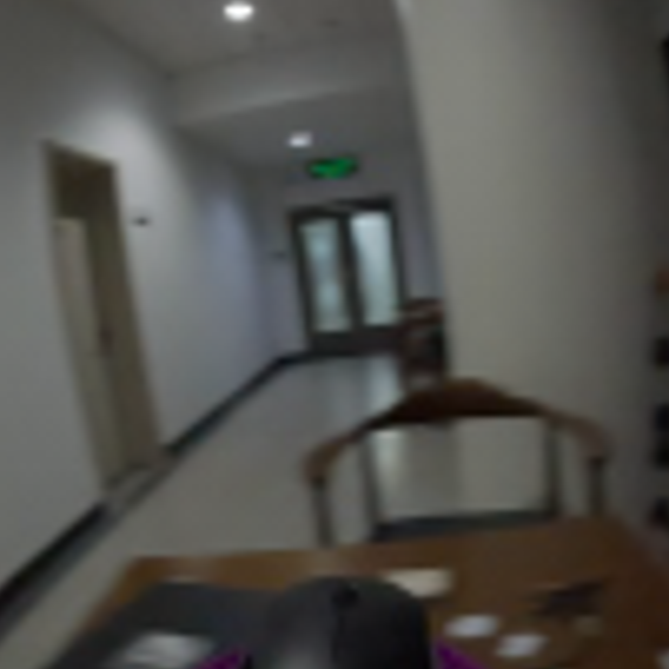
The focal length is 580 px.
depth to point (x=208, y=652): 0.52 meters
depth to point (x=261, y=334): 7.16 meters
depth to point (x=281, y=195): 7.32 meters
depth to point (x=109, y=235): 3.62 meters
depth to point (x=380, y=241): 7.24 meters
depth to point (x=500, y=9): 1.42 meters
